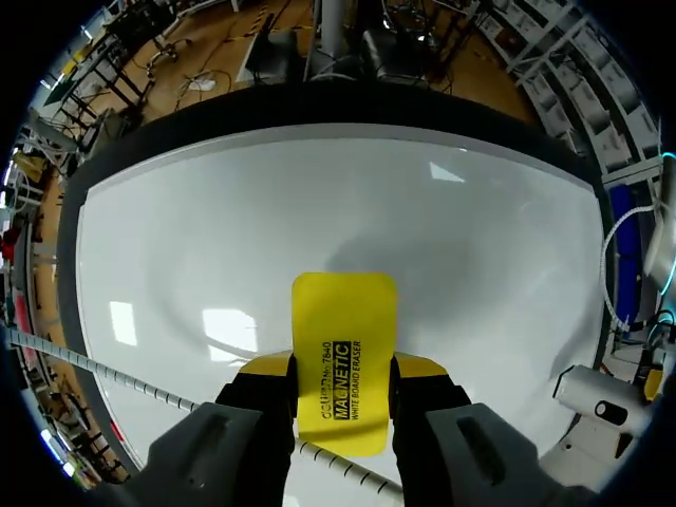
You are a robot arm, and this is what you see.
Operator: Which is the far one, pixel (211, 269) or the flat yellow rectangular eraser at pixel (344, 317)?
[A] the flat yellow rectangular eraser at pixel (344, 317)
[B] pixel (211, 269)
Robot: B
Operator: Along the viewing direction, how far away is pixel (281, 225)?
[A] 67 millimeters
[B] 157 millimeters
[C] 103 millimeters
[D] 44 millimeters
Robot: B
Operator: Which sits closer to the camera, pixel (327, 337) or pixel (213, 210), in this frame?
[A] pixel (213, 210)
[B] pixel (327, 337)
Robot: B
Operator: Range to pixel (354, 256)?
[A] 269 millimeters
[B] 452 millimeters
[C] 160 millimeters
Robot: C
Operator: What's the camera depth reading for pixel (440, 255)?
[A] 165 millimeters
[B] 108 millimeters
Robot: A
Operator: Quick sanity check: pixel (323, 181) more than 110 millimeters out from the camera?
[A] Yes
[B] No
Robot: A
